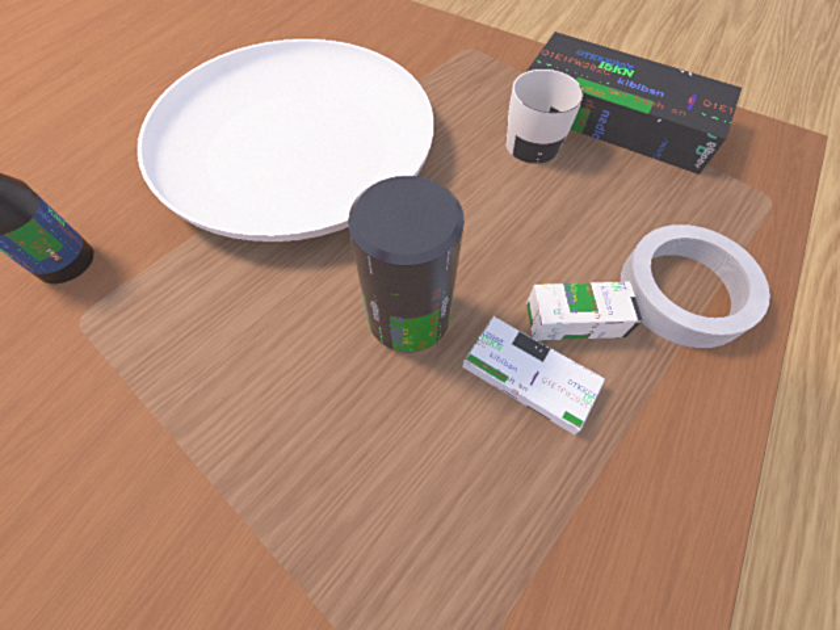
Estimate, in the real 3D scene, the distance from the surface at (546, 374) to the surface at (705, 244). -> 7.3 in.
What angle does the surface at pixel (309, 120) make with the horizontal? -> 0°.
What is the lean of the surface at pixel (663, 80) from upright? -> 90°.
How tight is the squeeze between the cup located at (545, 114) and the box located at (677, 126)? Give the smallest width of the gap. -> 0.4 in.
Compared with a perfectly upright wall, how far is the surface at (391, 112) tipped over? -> 69°.
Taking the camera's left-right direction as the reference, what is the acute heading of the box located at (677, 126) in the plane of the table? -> 29°.
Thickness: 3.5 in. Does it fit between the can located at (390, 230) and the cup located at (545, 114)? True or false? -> True.
